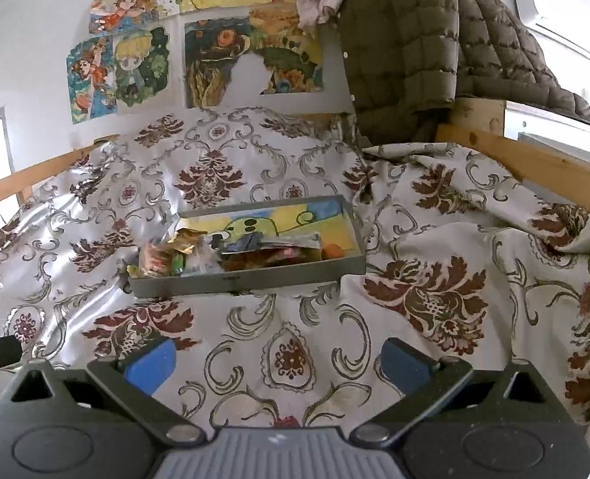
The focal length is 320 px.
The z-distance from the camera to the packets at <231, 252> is 0.442 meters.
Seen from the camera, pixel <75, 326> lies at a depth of 0.340 meters.
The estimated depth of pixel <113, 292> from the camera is 0.432 meters.
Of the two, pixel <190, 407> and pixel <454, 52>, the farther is pixel <454, 52>.
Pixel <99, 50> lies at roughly 0.999 meters from the camera.
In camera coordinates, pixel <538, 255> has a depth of 0.271 meters.
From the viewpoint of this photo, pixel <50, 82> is 1.022 meters away.
